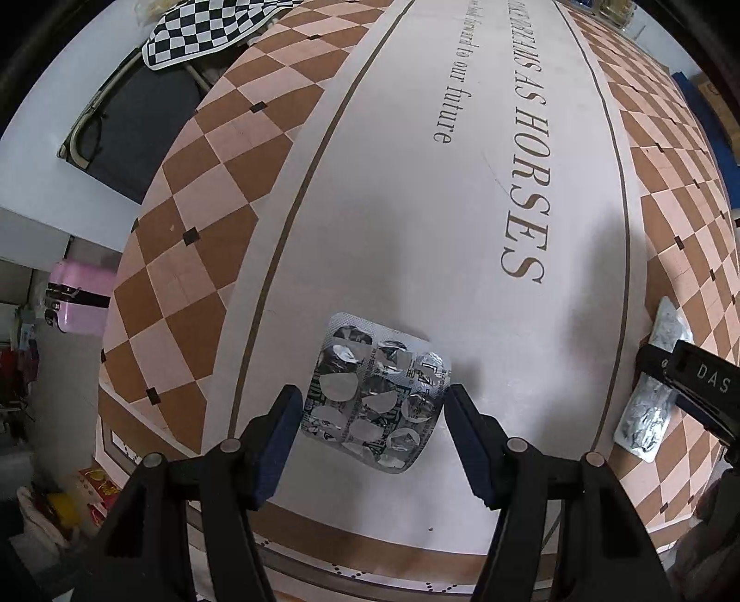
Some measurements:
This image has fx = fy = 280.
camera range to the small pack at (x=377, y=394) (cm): 10.7
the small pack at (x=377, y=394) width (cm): 5.3
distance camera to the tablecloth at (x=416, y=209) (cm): 15.0
